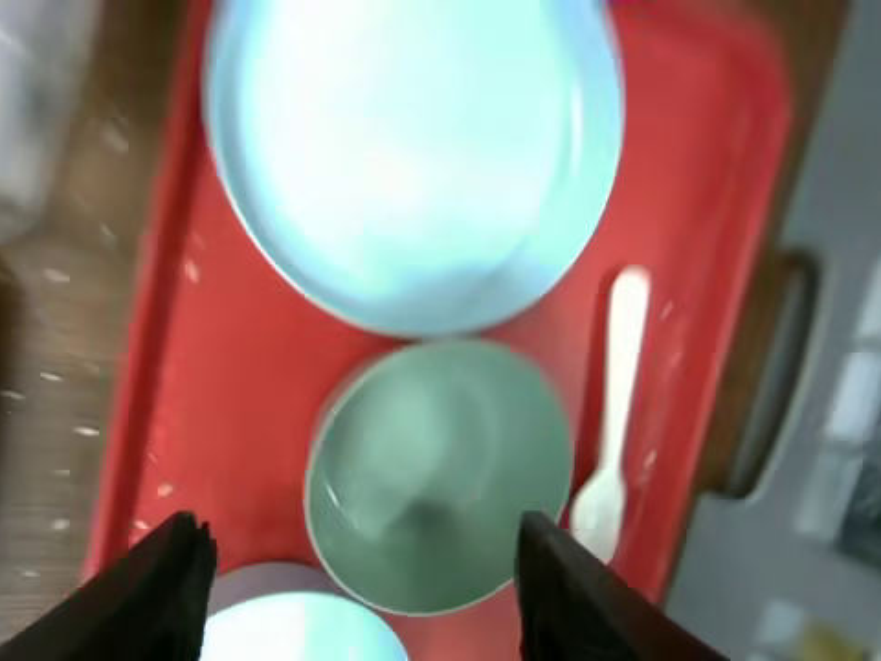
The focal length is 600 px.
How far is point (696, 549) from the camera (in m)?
0.352
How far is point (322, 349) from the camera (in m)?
0.268
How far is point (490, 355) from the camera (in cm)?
25.6
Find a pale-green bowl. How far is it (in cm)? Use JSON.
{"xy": [437, 480], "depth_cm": 29.1}
